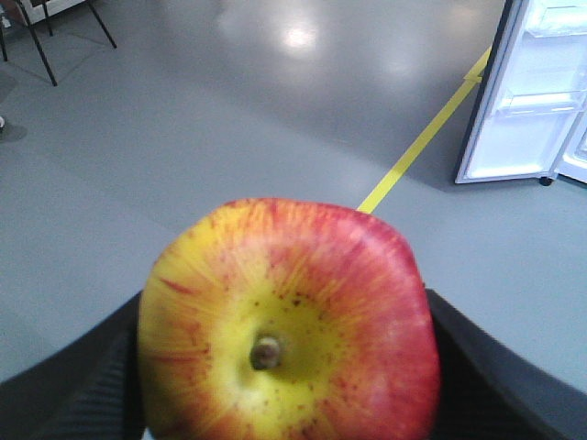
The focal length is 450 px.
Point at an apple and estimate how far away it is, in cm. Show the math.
Pixel: (286, 323)
Opposite edges: (139, 318), (430, 318)
Apparent span = 430 - 139 = 291 px
Real span: about 6.1 cm
Depth = focal length * real span / apparent span = 450 * 6.1 / 291 = 9.4 cm
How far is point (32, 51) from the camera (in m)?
2.70
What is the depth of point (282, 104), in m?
2.25
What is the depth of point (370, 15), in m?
2.90
